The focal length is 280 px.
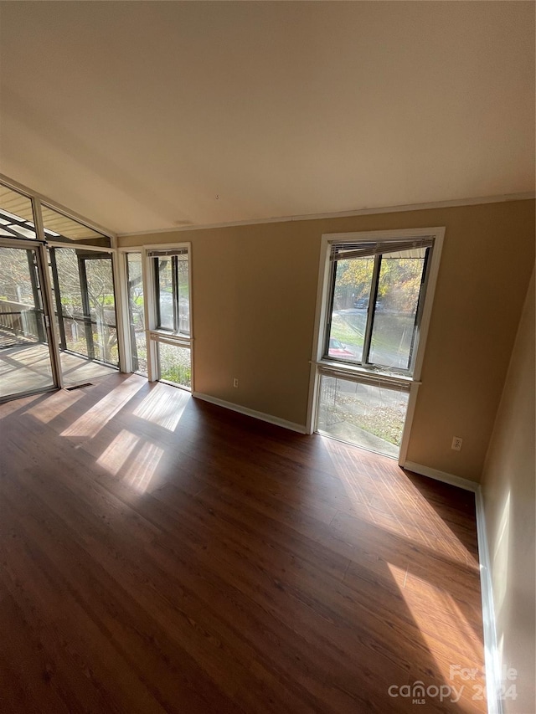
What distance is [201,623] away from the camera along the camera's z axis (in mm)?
1354

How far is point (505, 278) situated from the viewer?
1.97m

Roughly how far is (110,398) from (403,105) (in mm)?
4090

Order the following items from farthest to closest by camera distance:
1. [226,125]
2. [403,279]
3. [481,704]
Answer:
[403,279] > [226,125] > [481,704]

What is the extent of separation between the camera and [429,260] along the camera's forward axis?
225 centimetres

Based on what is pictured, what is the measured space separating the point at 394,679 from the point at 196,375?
3.38 metres

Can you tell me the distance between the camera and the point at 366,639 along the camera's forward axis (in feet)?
4.31

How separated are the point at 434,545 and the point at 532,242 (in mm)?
2095

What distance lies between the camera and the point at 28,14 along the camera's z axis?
1.36 meters

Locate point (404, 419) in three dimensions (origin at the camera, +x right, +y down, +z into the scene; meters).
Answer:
(1.25, 0.57, 2.55)

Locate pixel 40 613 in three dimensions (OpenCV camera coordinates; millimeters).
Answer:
(-1110, 1255, 1364)

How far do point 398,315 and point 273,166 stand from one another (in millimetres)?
1596

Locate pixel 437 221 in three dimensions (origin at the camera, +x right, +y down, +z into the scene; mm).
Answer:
(1298, -1038, 2139)

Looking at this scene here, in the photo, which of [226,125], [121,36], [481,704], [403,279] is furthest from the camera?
[403,279]

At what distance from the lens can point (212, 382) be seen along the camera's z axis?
3822 millimetres

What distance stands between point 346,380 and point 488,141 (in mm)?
1976

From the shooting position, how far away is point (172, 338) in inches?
162

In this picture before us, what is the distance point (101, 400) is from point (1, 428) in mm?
983

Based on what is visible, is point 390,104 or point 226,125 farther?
point 226,125

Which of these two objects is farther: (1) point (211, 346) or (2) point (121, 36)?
(1) point (211, 346)

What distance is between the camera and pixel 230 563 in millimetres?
1646

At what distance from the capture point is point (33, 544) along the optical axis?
5.64 feet

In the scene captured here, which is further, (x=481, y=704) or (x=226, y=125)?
(x=226, y=125)
